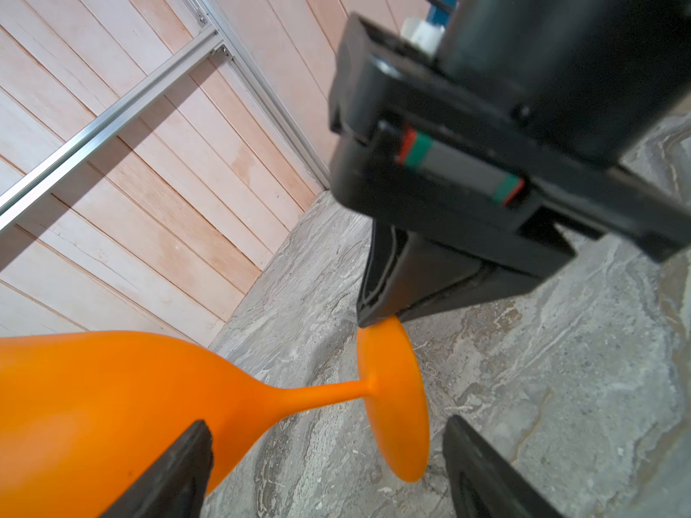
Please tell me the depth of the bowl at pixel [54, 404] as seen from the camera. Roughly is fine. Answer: The bowl at pixel [54, 404] sits about 0.08 m away.
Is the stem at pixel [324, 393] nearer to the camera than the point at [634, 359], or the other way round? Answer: That would be the stem at pixel [324, 393].
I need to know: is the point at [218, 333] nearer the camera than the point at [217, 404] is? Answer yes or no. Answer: no
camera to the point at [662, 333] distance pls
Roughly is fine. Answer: About 0.21 m.
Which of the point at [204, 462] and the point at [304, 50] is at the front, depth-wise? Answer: The point at [204, 462] is closer to the camera.
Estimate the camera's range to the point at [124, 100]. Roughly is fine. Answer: Roughly 0.47 m from the viewpoint.
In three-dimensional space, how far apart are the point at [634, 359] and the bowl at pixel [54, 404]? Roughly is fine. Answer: Looks like 0.31 m.
